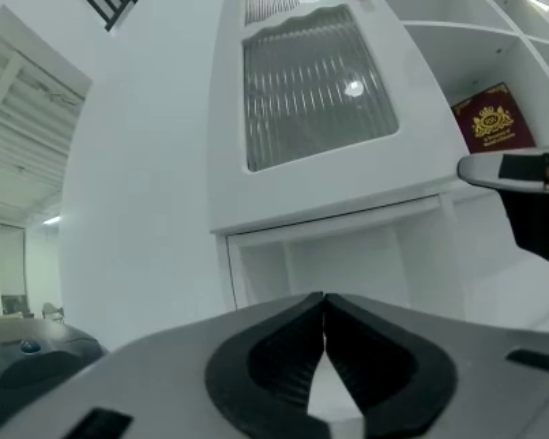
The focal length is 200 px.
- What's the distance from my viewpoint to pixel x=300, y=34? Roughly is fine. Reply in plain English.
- It's 259 mm away.
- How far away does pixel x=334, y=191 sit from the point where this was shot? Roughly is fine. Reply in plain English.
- 204 mm, roughly.
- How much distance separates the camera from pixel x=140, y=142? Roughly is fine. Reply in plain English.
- 683 mm or so.
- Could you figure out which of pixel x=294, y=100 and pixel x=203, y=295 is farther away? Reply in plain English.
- Pixel x=203, y=295 lies farther out.
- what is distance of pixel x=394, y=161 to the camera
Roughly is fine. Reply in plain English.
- About 176 mm.
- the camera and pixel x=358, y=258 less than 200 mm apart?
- nope
